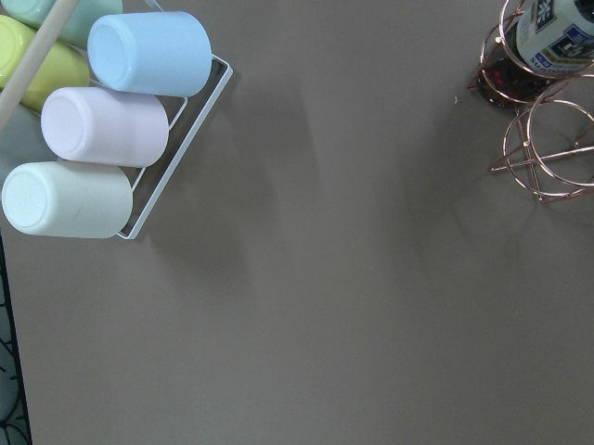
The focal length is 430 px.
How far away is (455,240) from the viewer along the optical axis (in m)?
0.445

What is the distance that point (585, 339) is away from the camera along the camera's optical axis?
0.421 m

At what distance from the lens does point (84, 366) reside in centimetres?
49.7

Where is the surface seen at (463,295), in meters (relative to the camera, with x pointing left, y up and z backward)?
(-0.170, -0.072, -0.441)

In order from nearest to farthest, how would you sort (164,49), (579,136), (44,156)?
1. (164,49)
2. (44,156)
3. (579,136)

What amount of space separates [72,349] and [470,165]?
0.489 metres

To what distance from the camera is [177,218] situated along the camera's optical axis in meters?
0.492

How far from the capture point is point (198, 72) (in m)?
0.391

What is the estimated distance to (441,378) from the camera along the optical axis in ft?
1.440

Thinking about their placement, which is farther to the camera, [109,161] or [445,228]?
[445,228]

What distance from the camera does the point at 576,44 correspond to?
288 millimetres

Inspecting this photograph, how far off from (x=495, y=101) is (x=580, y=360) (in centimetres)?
26.9

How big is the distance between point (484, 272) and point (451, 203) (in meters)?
0.077

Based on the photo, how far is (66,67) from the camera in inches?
15.89

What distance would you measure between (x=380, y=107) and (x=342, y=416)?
1.086ft

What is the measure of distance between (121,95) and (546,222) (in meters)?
0.419

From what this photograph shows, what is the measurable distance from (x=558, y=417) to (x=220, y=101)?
1.581 feet

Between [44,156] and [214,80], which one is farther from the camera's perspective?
[214,80]

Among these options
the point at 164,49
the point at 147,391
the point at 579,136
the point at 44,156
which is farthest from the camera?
the point at 147,391

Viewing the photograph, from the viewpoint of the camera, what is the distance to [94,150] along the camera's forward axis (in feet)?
1.160

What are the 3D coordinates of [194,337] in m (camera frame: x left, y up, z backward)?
(0.115, -0.126, -0.481)

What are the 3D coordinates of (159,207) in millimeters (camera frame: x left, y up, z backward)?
(159, 20, -497)

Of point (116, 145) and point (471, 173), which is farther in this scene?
point (471, 173)
